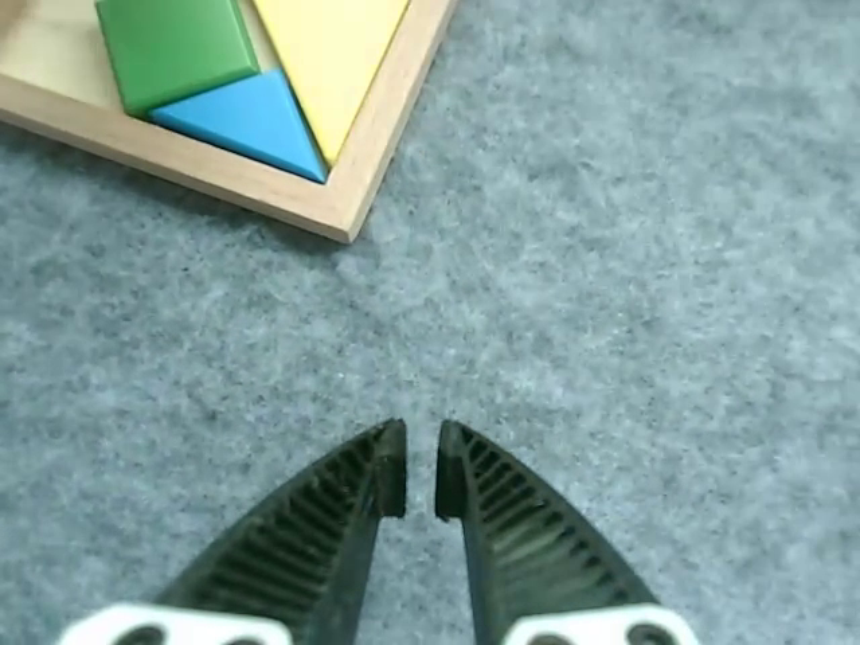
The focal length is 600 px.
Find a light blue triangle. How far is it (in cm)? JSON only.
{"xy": [249, 117], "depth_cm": 15.1}
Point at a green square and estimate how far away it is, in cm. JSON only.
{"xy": [175, 50], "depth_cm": 15.4}
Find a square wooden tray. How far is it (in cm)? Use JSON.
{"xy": [58, 88], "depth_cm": 16.0}
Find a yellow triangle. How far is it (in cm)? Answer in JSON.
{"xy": [329, 43], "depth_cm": 15.8}
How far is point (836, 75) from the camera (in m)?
0.171
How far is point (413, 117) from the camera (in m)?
0.164
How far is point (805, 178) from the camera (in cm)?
16.3
